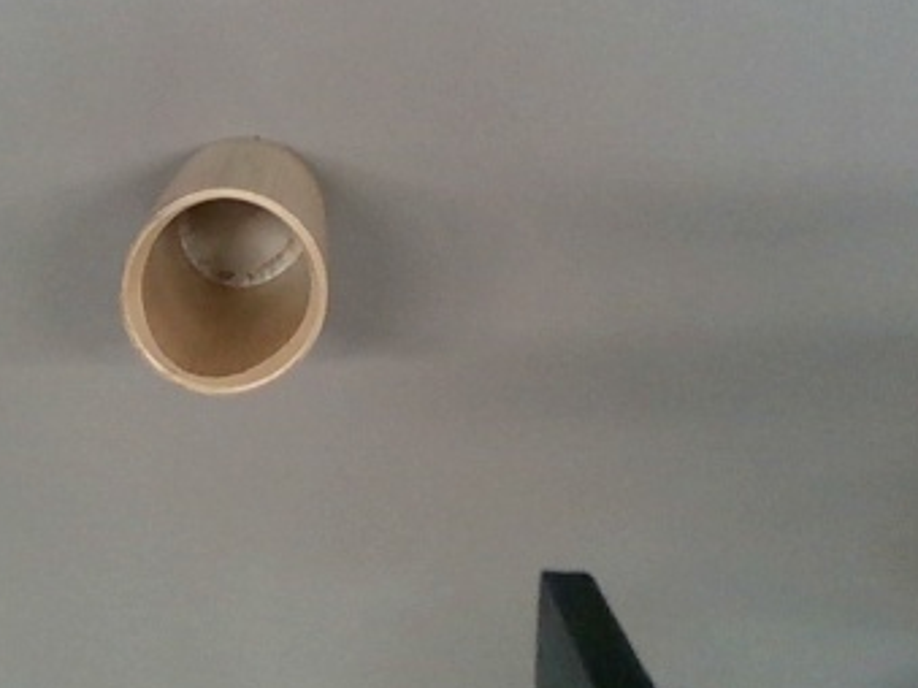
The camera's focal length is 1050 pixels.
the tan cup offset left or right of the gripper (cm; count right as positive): -2.6
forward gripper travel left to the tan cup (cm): 35.8
